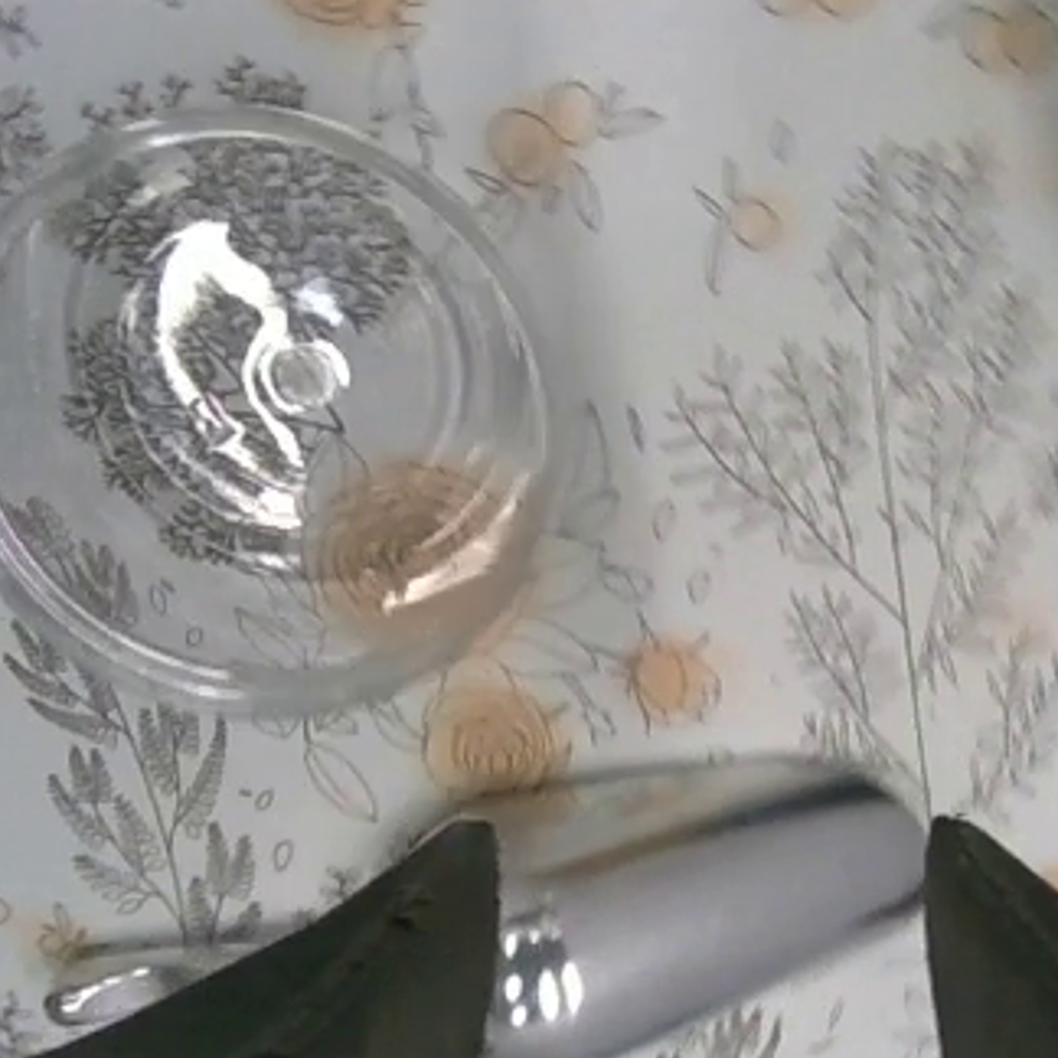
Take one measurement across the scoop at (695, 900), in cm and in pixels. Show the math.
Actual span ≈ 5.1 cm
Edges: (669, 768), (717, 1008)
Span in pixels = √((717 − 669)² + (1008 − 768)²) = 245 px
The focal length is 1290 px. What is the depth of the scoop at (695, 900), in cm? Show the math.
Depth = focal length × actual span / span in pixels = 1290 × 5.1 / 245 = 26.9 cm
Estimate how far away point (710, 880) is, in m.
0.261
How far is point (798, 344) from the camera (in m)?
0.242
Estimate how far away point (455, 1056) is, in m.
0.126
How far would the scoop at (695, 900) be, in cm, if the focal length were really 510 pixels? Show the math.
Depth = focal length × actual span / span in pixels = 510 × 5.1 / 245 = 10.6 cm
